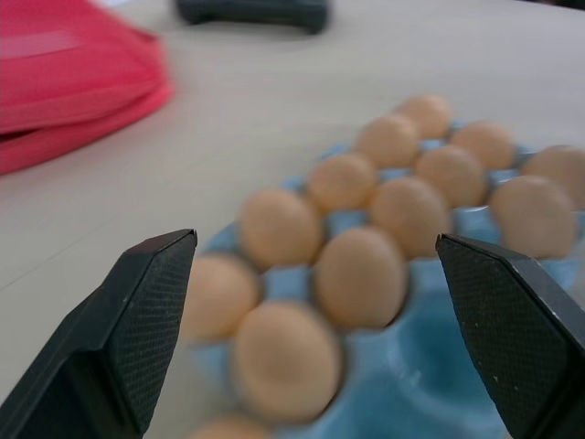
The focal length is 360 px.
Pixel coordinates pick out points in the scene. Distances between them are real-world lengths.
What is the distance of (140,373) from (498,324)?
0.072 m

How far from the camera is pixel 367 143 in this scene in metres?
0.199

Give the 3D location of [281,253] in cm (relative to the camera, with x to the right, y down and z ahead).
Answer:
(-0.5, 1.3, 14.7)

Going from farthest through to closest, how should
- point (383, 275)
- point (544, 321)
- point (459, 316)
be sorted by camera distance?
point (383, 275), point (459, 316), point (544, 321)

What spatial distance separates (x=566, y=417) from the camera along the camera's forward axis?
0.057 m

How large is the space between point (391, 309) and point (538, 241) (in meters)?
0.072

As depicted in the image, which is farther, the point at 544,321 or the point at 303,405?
the point at 303,405

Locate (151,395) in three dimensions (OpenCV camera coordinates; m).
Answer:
(-0.028, 0.035, 0.072)

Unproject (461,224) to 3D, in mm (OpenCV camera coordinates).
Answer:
(73, 1, 155)

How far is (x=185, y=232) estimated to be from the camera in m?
0.097

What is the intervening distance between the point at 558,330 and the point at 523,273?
0.039 ft

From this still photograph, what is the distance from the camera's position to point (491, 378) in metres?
0.074

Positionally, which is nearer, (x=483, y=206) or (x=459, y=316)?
(x=459, y=316)

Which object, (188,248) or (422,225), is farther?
(422,225)

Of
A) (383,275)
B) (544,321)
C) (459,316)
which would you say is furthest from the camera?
(383,275)

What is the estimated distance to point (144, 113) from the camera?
310 millimetres

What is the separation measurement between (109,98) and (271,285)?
235mm

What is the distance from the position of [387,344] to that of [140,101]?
0.289 m

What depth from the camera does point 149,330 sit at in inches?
2.74

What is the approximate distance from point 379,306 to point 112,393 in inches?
3.45

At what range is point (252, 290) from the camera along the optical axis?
132mm

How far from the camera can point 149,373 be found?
7.0 centimetres

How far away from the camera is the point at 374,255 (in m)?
0.130
